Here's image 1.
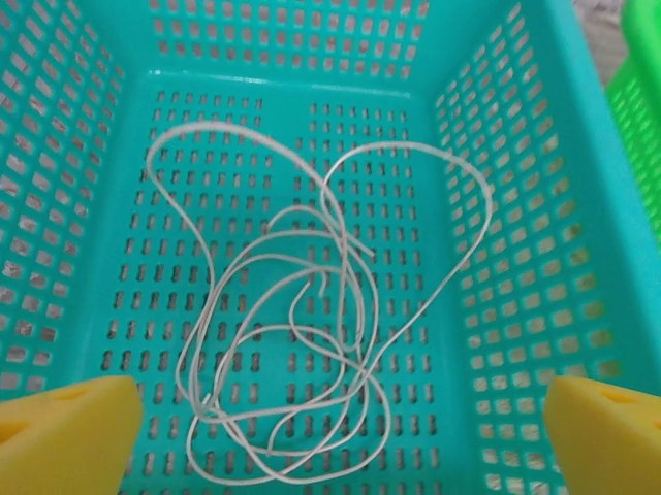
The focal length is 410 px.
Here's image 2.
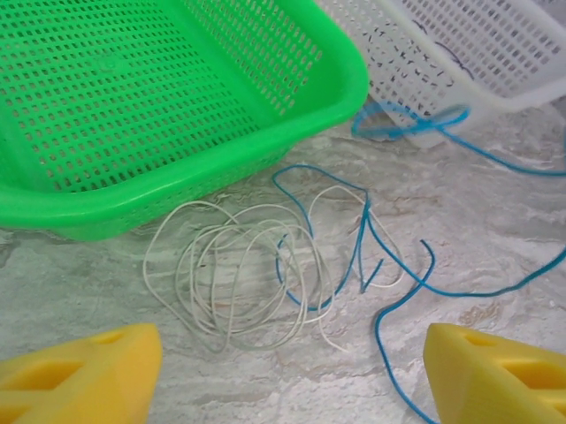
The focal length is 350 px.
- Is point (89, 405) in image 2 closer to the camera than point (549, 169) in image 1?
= yes
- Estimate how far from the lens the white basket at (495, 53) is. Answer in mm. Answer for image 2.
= 458
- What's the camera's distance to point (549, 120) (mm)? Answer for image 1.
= 177
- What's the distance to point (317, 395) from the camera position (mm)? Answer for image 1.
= 200
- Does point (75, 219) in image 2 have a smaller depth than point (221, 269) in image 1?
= yes
